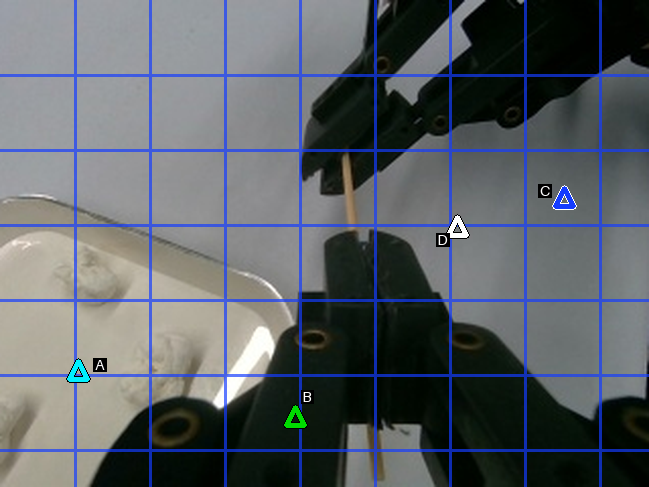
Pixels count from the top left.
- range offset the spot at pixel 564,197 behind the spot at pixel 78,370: 4.1cm
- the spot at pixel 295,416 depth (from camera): 5.6cm
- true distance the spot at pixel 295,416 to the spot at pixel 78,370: 14.4cm
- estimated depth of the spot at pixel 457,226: 19.9cm
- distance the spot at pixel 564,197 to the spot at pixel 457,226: 5.5cm
